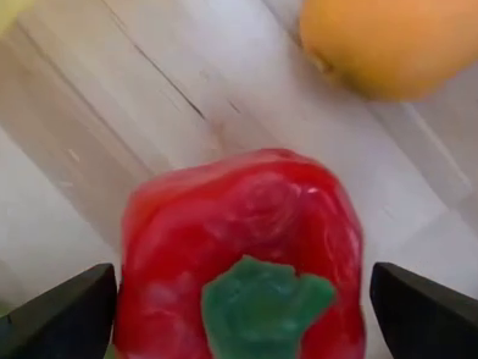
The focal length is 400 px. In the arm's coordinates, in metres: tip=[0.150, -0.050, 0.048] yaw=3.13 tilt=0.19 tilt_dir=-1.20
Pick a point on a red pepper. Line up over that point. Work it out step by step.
Red pepper: at (238, 286)
Spot straight below the gripper: (242, 281)
Offset right in the image ≈ -0.001 m
Offset up in the image ≈ 0.005 m
Image right, in the arm's axes = (cos(yaw), sin(yaw)) = (cos(3.13), sin(3.13)) = (-1.000, 0.012)
Image up, in the arm's axes = (-sin(yaw), cos(yaw)) = (-0.012, -1.000)
Move = offset right · image right + offset up · image up = -0.001 · (-1.000, 0.012) + 0.005 · (-0.012, -1.000) = (0.001, -0.005) m
Goal = tip + move = (0.150, -0.050) + (0.001, -0.005) = (0.151, -0.055) m
Distance to move = √(0.001² + (-0.005)²) = 0.005 m
Lined up before moving (within 0.02 m)? 0.005 < 0.02, so yes
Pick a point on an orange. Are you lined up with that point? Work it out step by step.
Orange: at (417, 37)
Spot straight below the gripper: (242, 281)
Offset right in the image ≈ 0.045 m
Offset up in the image ≈ 0.067 m
Image right, in the arm's axes = (cos(yaw), sin(yaw)) = (cos(3.13), sin(3.13)) = (-1.000, 0.012)
Image up, in the arm's axes = (-sin(yaw), cos(yaw)) = (-0.012, -1.000)
Move = offset right · image right + offset up · image up = 0.045 · (-1.000, 0.012) + 0.067 · (-0.012, -1.000) = (-0.046, -0.066) m
Goal = tip + move = (0.150, -0.050) + (-0.046, -0.066) = (0.104, -0.116) m
Distance to move = √((-0.046)² + (-0.066)²) = 0.080 m
Lined up (within 0.02 m)? 0.080 ≥ 0.02, so no
